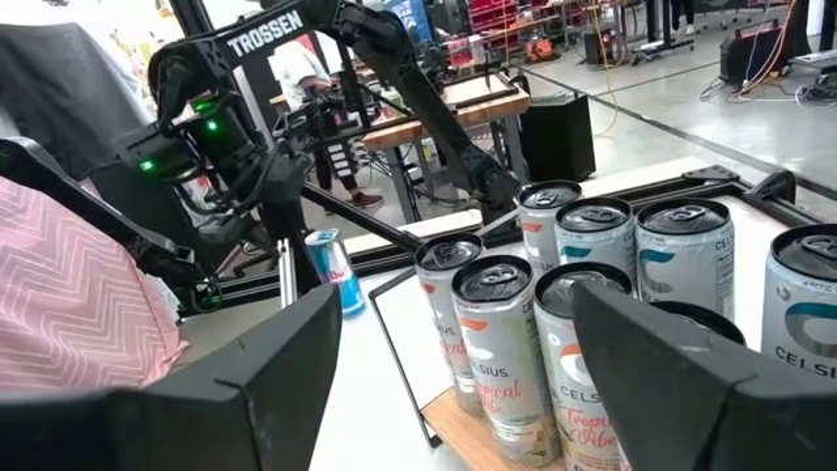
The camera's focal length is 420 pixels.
[request] I want to know how far the black-topped can located at [801, 274] is from the camera. Report lengths in inches.
[reply] About 8.0 inches
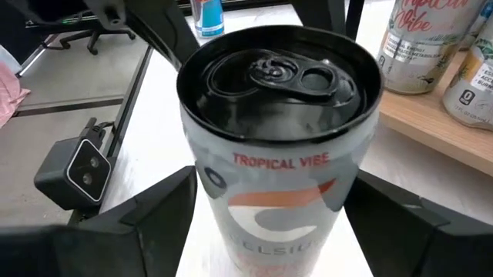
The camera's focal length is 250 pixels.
[request] I want to know how far the black-topped can located at [280, 84] is from the camera. Report lengths in inches.
[reply] About 2.9 inches
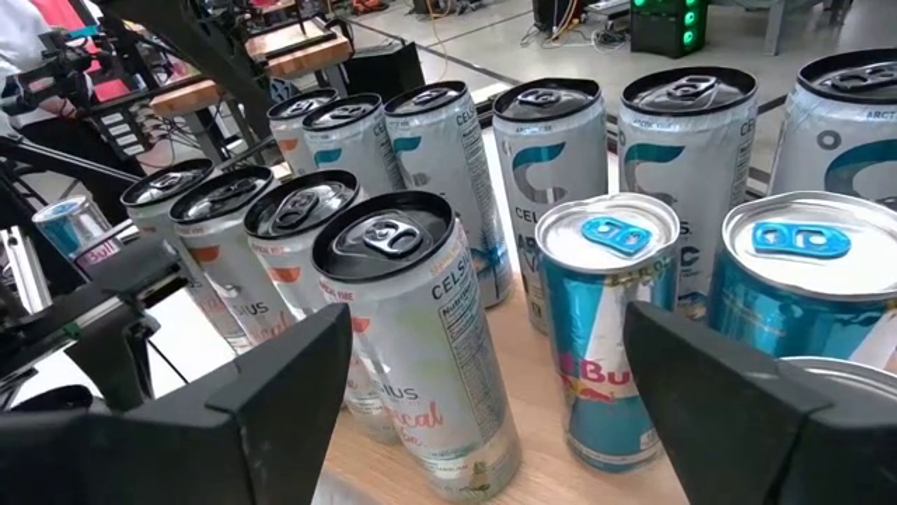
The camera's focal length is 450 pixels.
[request] I want to know how far the blue canned beverage located at [606, 236] is from the camera. Report lengths in inches.
[reply] About 6.5 inches
